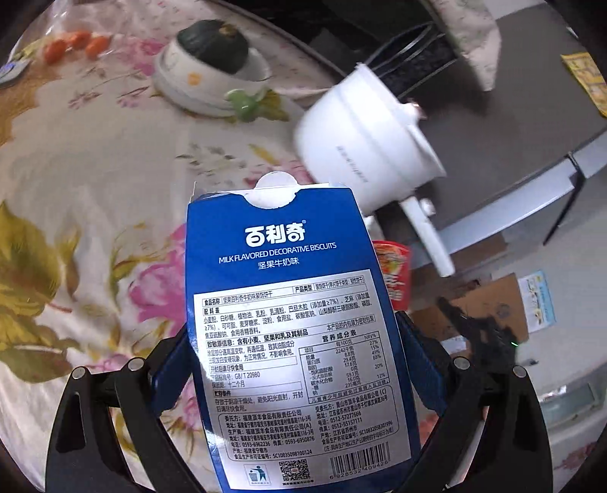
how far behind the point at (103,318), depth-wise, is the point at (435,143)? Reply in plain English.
Close to 15.6 inches.
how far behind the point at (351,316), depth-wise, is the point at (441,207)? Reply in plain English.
Close to 15.5 inches.
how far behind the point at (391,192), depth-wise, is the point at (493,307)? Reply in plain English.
Close to 17.8 inches.
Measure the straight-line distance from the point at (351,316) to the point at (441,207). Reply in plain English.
Around 20.4 inches.
